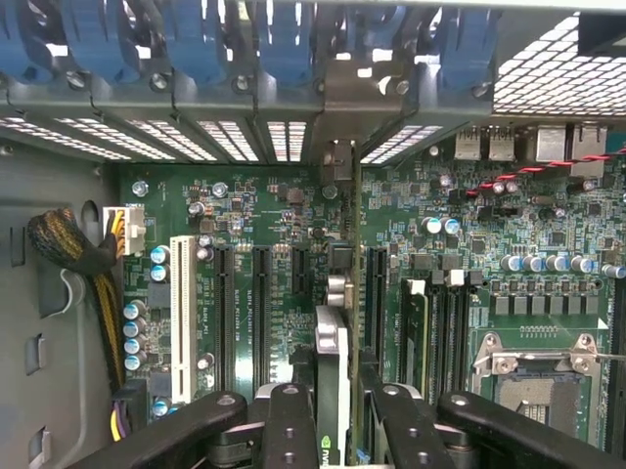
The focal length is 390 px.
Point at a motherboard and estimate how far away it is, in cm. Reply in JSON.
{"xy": [487, 287], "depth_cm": 21.5}
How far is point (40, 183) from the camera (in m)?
0.148
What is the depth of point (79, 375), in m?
0.178
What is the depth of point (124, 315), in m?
0.203
